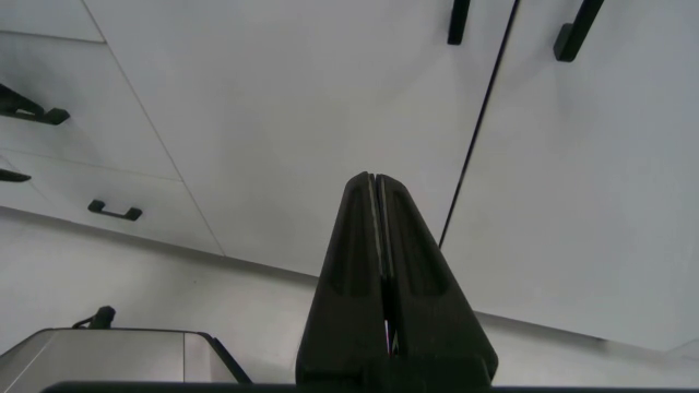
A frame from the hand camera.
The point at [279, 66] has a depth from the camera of 35 cm.
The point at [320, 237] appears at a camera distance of 58 cm.
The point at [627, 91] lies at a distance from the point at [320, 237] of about 43 cm.
